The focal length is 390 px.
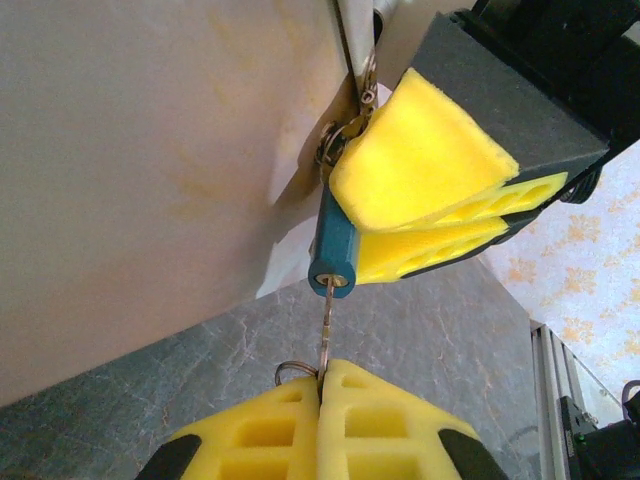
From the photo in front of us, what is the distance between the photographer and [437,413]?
66 millimetres

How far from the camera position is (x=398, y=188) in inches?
3.32

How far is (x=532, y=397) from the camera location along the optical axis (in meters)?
0.474

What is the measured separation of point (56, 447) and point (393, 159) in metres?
0.166

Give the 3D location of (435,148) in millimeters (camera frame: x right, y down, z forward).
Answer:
(26, -20, 86)

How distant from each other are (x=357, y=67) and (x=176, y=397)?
0.573 ft

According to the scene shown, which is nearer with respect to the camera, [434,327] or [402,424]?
[402,424]

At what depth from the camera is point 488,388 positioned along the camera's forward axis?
417 mm

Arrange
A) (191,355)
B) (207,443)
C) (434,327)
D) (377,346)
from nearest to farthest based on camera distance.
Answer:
1. (207,443)
2. (191,355)
3. (377,346)
4. (434,327)

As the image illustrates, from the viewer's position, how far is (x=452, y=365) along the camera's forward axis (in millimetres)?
397

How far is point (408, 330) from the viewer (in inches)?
15.13

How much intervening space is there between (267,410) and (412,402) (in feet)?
0.084

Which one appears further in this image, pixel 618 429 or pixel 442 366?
pixel 618 429

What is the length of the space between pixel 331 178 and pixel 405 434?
5.2cm

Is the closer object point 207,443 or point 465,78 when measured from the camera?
point 207,443

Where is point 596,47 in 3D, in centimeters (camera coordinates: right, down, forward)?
(7.7, -5.3, 10.7)

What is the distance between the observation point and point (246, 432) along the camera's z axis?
0.218ft

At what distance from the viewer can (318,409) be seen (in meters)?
0.071

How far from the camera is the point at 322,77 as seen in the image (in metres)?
0.081

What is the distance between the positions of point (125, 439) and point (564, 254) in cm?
73.6

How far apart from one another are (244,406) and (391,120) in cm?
6.6

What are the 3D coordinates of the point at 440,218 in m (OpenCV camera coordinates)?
(0.029, -0.005, 0.090)

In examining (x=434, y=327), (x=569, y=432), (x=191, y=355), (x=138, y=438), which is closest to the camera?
(x=138, y=438)
